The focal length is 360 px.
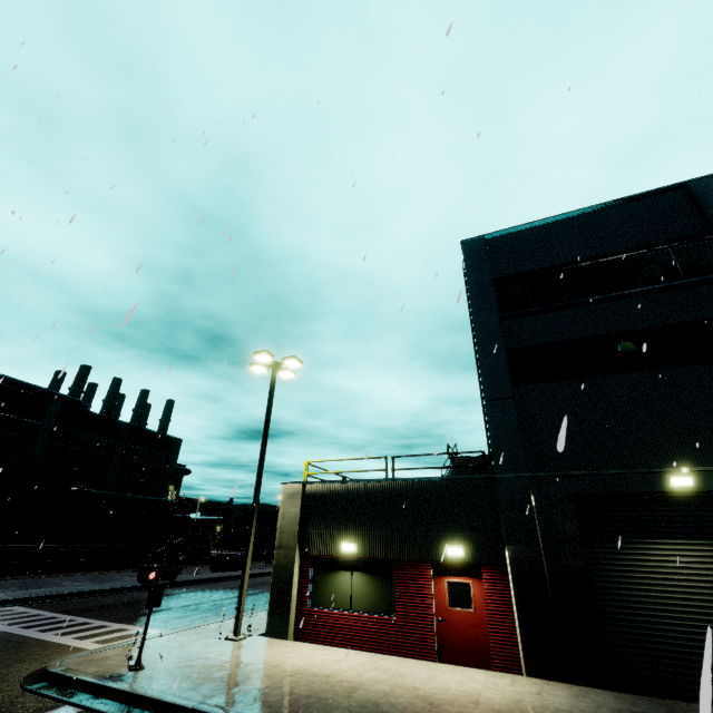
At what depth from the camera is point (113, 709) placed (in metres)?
7.22

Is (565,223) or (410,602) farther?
(565,223)

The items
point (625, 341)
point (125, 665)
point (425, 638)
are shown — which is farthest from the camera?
point (625, 341)

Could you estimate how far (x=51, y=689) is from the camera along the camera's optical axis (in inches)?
317

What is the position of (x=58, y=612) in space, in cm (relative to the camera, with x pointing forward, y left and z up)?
(1600, 1338, -1148)

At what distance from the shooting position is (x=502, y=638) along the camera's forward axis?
9.71m

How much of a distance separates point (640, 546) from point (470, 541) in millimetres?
4414

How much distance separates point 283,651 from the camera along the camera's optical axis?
1053cm

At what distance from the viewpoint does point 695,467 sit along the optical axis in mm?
9680

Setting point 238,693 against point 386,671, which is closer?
point 238,693

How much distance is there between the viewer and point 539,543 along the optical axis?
10.1 metres

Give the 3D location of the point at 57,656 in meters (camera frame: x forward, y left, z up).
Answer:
(10.34, 8.68, -8.71)

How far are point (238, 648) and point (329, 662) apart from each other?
293 cm

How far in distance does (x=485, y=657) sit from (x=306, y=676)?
16.0 feet

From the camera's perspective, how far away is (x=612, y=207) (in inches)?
549

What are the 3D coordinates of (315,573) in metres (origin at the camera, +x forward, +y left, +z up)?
(12.52, 1.43, -7.61)

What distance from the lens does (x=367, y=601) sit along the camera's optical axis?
11.5 m

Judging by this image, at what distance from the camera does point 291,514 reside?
13.5 meters

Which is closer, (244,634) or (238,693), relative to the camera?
(238,693)

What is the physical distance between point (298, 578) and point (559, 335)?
12601 millimetres

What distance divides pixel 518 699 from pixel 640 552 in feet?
16.5

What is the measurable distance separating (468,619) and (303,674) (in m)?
4.78

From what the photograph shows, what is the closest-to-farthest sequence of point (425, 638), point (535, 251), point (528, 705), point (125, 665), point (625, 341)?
1. point (528, 705)
2. point (125, 665)
3. point (425, 638)
4. point (625, 341)
5. point (535, 251)
